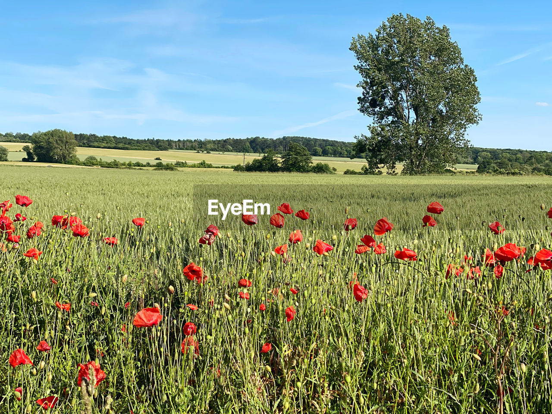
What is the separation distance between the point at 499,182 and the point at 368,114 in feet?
52.3

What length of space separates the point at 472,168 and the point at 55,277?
229 feet

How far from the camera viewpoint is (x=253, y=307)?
6.85 ft

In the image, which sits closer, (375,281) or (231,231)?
(375,281)

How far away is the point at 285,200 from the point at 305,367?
712cm

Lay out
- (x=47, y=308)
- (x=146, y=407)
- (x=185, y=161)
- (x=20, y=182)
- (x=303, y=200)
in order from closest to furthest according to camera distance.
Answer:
(x=146, y=407) → (x=47, y=308) → (x=303, y=200) → (x=20, y=182) → (x=185, y=161)

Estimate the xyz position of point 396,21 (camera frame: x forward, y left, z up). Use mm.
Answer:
(32156, -9231, 14235)

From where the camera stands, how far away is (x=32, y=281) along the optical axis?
7.59ft

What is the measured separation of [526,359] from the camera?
1.73 m

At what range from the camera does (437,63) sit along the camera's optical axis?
31344 mm

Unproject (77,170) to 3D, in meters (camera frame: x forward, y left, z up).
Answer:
(35.47, 16.83, 3.13)

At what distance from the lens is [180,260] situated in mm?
2910

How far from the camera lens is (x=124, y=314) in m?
2.36

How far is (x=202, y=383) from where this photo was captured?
162 cm

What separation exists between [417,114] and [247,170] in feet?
63.0

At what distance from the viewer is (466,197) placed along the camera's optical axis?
9008mm

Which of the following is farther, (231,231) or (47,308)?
(231,231)

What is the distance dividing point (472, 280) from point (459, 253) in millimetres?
620

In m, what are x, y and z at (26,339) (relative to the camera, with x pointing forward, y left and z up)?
(1.96, 1.17, -0.62)

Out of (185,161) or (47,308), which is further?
(185,161)

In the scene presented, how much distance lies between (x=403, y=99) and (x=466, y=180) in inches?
509

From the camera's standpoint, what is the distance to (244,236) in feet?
14.7

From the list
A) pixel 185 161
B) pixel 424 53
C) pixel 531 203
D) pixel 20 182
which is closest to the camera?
pixel 531 203
